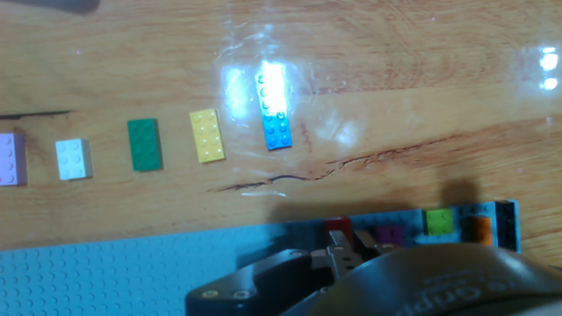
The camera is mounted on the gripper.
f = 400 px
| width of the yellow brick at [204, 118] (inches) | 0.7 |
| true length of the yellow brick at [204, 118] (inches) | 1.3 |
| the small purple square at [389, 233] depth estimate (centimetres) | 25.5 |
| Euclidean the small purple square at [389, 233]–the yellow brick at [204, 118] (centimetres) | 13.9 |
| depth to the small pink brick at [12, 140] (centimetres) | 25.2 |
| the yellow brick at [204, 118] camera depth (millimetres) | 251 |
